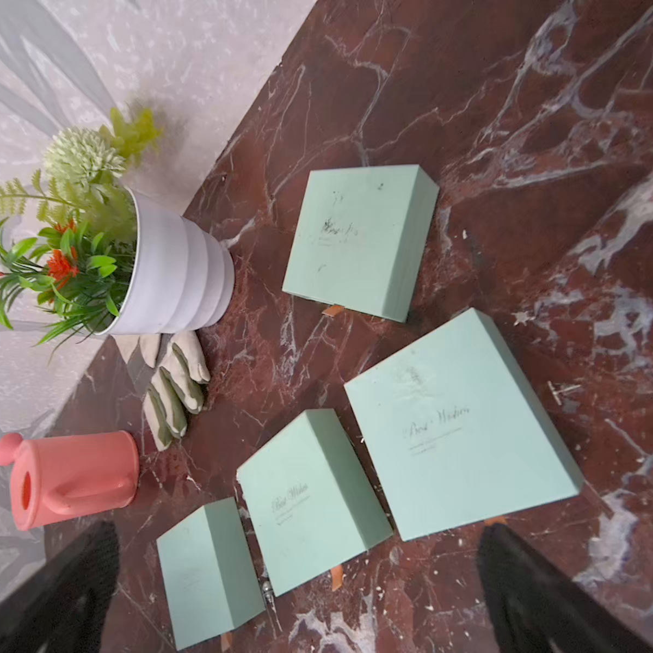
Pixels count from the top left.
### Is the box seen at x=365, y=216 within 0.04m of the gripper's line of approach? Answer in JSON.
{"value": false}

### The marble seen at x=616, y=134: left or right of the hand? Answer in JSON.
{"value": "right"}

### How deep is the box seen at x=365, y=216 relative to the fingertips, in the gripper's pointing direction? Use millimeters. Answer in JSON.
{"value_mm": 193}

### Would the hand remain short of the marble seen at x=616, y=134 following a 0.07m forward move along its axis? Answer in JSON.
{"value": true}

